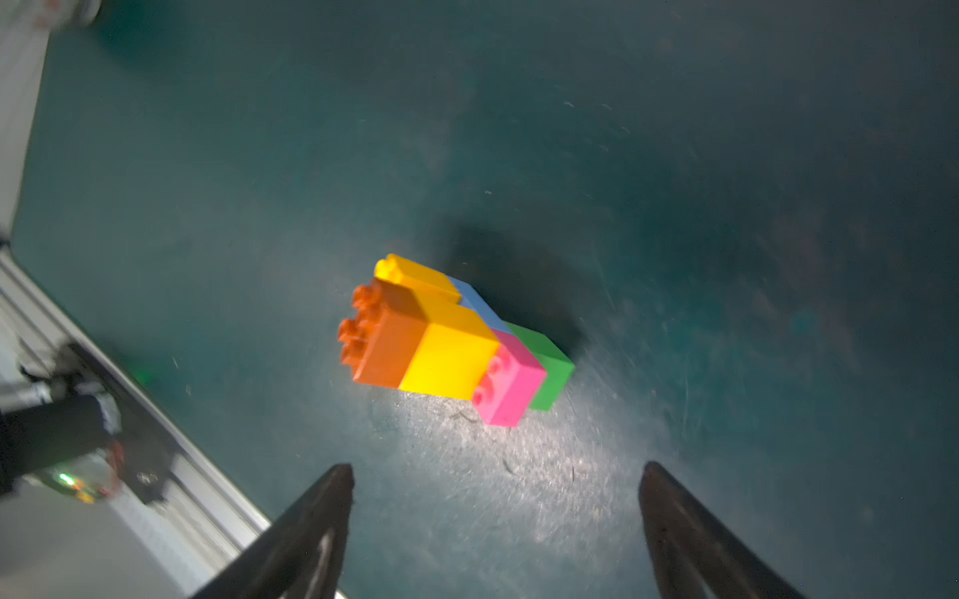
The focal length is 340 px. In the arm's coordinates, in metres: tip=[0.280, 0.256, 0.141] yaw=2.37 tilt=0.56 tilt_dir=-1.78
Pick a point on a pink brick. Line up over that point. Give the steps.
Pink brick: at (511, 384)
Where the gripper would land: (532, 408)
Gap right in the image ≈ -0.007 m
Gap up in the image ≈ 0.014 m
Image right, in the arm's axes = (cos(yaw), sin(yaw)) = (cos(2.37), sin(2.37)) = (-0.717, 0.697)
Image up, in the arm's axes = (-sin(yaw), cos(yaw)) = (-0.697, -0.717)
Move = gap right × image right + gap up × image up = -0.007 × (-0.717, 0.697) + 0.014 × (-0.697, -0.717) = (-0.005, -0.015) m
Target = tip + move = (0.280, 0.256) + (-0.005, -0.015) = (0.275, 0.241) m
Length of the move = √((-0.005)² + (-0.015)²) = 0.016 m
Lined up before moving (within 0.02 m)? 0.016 < 0.02, so yes
